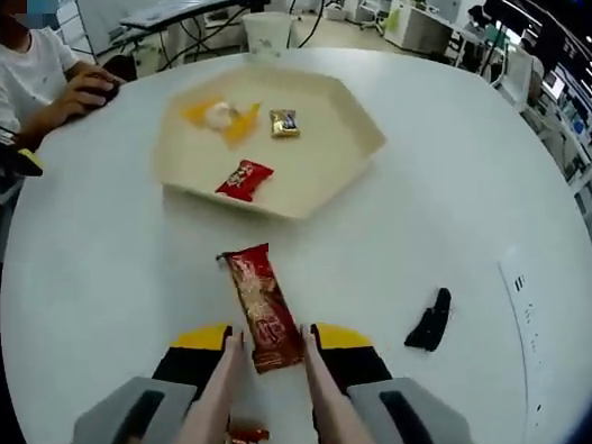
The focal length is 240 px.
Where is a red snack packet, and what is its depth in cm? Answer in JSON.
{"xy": [276, 336], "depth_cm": 12.9}
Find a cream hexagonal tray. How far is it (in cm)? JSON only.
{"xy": [311, 164], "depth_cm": 20.5}
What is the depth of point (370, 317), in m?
0.144
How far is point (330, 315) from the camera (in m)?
0.146
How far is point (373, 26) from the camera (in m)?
2.805
